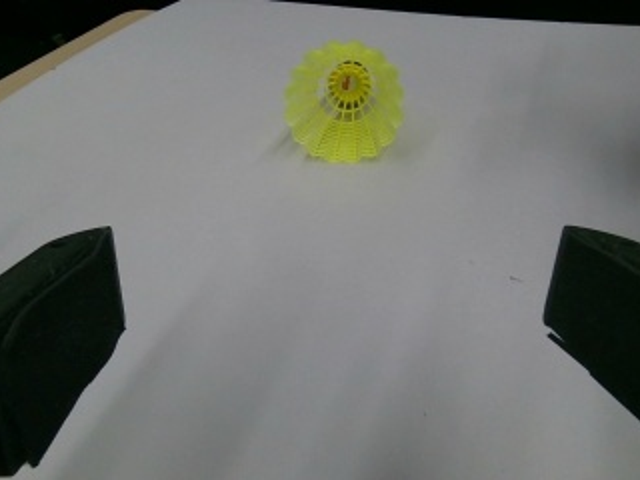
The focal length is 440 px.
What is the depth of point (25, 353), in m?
0.063
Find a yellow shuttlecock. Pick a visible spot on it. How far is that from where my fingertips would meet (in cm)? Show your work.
Where the fingertips would meet: at (342, 248), depth ≈ 11.2 cm
Yellow shuttlecock: at (343, 115), depth ≈ 24.9 cm
Ahead = object depth − fingertip depth = 24.9 − 11.2 = 13.7 cm
Right of the fingertips ≈ 1.2 cm
Down from the fingertips ≈ -7.4 cm
Total distance = √(ahead² + right² + down²) = √(13.7² + 1.2² + (-7.4)²) = 15.6 cm
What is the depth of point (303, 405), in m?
0.157
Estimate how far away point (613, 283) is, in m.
0.070
